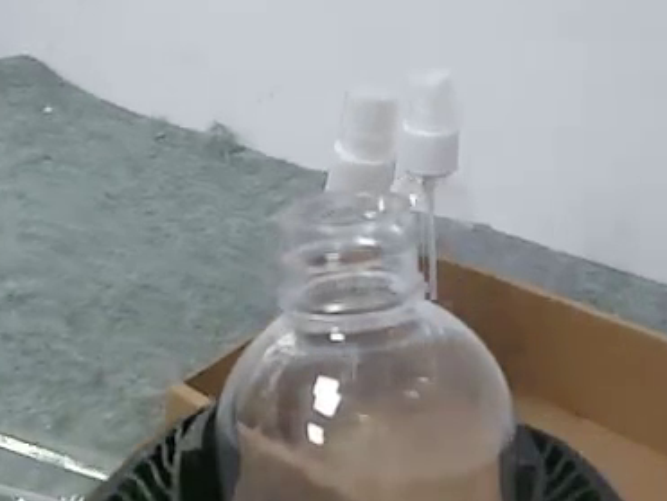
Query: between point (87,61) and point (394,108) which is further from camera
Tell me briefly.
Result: Looking at point (87,61) and point (394,108), the one further back is point (87,61).
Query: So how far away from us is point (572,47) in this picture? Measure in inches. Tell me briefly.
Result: Relative to the camera, point (572,47) sits at a depth of 18.3 inches.
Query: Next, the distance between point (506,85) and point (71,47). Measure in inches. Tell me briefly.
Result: The distance from point (506,85) to point (71,47) is 15.7 inches.
